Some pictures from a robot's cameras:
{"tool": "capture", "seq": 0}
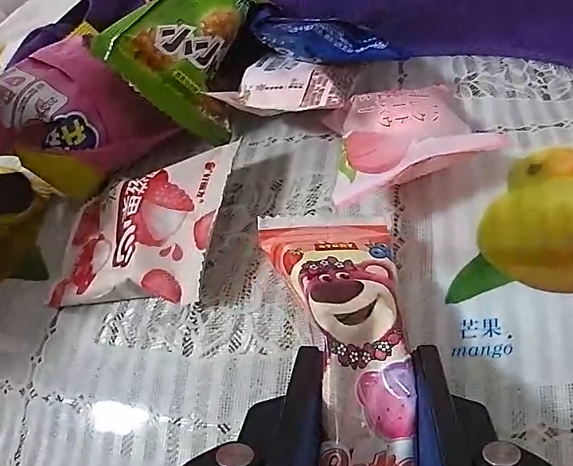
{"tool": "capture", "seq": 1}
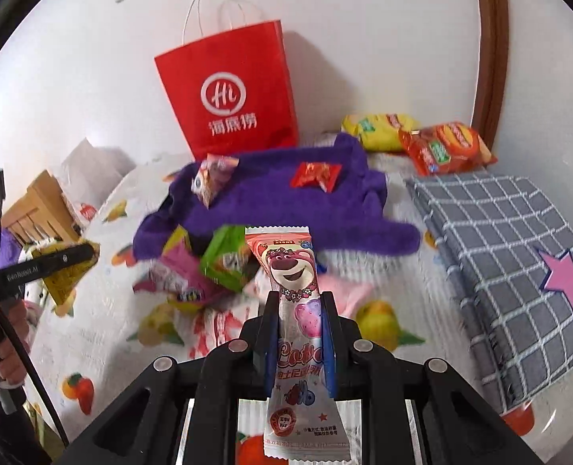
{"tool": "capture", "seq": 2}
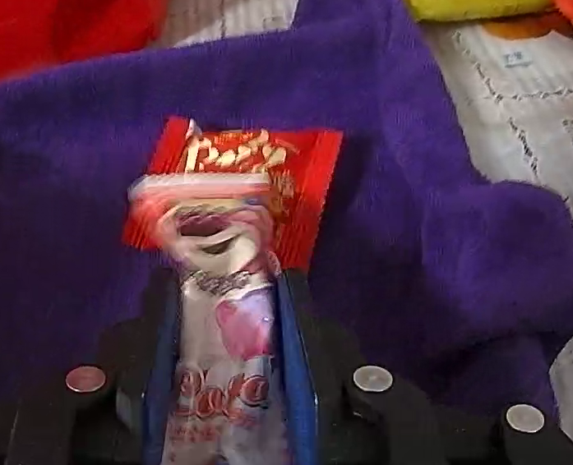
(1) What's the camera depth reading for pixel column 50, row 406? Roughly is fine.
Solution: Approximately 3 in.
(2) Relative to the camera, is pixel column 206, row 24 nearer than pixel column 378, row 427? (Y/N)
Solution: N.
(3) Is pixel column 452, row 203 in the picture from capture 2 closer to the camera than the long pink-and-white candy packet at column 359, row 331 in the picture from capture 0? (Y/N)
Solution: N.
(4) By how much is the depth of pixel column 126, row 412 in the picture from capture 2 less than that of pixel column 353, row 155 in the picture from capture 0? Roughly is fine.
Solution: 3 in.
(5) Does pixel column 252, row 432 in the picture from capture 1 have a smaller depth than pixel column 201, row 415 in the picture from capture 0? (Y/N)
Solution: N.
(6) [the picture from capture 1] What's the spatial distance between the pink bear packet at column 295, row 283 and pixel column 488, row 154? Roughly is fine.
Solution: Approximately 19 in.
